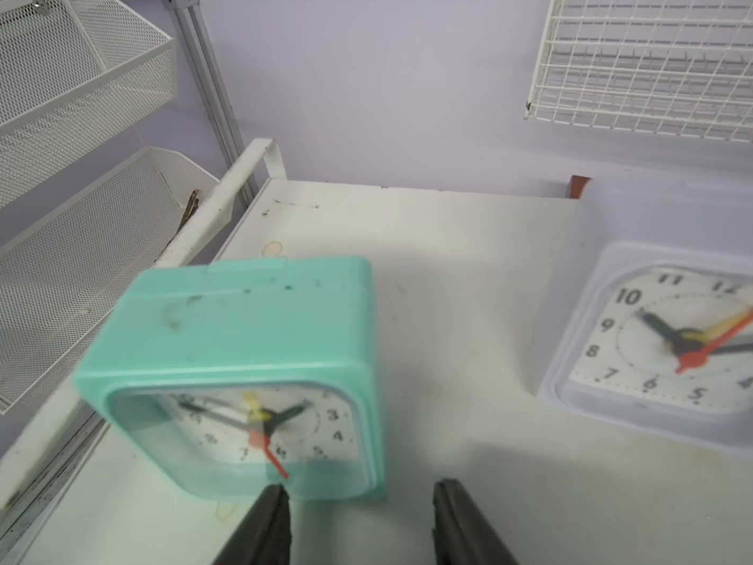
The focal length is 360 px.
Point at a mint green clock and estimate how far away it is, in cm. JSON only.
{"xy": [228, 365], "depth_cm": 6.5}
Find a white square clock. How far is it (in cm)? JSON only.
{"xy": [707, 321], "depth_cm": 8.5}
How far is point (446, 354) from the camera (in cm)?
13.2
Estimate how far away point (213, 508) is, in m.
0.11
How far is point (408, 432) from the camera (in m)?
0.12
